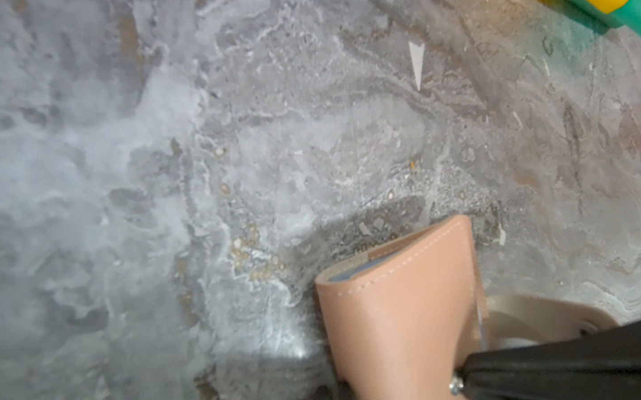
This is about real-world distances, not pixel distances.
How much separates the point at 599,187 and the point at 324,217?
0.257 meters

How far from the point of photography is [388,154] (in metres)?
0.120

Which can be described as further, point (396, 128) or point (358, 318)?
point (396, 128)

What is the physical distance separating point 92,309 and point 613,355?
0.139 m

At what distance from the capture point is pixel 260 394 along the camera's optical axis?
84 millimetres

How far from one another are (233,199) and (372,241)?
5.2 centimetres

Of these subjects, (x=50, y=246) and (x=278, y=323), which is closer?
(x=50, y=246)

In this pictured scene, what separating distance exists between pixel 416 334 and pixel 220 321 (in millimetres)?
57

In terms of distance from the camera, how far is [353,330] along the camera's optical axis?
0.081 meters

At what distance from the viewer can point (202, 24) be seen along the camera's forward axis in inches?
3.52

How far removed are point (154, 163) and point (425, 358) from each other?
9.3 centimetres

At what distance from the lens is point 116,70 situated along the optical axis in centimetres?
7.7

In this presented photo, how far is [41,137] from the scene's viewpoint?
69 millimetres

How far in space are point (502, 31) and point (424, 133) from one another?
0.092 meters

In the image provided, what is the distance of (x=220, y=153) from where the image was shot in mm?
87

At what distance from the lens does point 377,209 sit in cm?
11.4

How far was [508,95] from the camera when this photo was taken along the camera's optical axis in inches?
6.76

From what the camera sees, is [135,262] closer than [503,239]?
Yes

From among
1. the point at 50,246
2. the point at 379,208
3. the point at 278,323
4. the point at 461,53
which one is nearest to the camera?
the point at 50,246

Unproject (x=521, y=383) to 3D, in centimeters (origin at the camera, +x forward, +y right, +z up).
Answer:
(8.8, 6.4, -5.4)

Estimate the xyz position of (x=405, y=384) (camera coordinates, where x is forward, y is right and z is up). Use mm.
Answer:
(84, 25, -51)

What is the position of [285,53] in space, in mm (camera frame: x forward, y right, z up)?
(101, -11, 43)

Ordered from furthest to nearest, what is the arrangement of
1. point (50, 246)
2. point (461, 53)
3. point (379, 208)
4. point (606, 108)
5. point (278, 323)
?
1. point (606, 108)
2. point (461, 53)
3. point (379, 208)
4. point (278, 323)
5. point (50, 246)
